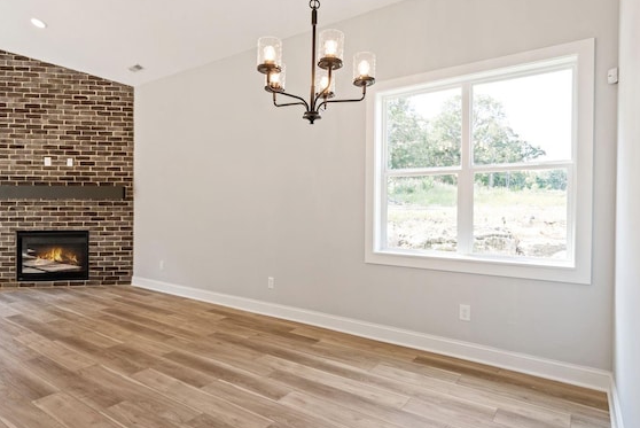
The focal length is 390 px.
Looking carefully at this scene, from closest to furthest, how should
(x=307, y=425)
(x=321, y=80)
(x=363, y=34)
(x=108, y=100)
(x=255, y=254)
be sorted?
(x=307, y=425) < (x=321, y=80) < (x=363, y=34) < (x=255, y=254) < (x=108, y=100)

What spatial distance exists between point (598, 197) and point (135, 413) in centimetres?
322

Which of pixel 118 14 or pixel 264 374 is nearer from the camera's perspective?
pixel 264 374

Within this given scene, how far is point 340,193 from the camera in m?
3.80

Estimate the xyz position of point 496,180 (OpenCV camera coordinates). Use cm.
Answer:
(139, -27, 314)

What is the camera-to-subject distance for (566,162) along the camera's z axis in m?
2.84

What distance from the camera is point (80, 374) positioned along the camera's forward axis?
270 centimetres

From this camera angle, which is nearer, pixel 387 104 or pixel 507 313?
pixel 507 313

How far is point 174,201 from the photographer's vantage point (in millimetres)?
5210

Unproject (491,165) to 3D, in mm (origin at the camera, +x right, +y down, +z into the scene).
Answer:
(1358, -384, 3139)

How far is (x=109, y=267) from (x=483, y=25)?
5.66m

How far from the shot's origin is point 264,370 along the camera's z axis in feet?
9.44

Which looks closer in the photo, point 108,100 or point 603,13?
point 603,13

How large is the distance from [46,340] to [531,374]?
3.96 m

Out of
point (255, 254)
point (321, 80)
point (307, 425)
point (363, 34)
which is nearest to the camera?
point (307, 425)

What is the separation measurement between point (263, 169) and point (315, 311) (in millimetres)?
1648

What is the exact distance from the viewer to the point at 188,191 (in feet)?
16.6

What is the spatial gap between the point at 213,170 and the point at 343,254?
2.05m

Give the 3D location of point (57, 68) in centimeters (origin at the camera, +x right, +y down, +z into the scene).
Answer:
(-384, -213, 552)

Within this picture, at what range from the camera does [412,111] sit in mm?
3540

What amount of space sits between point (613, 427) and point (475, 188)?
175 cm

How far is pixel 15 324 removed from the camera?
3.78 m

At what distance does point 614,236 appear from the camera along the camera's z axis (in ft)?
8.55
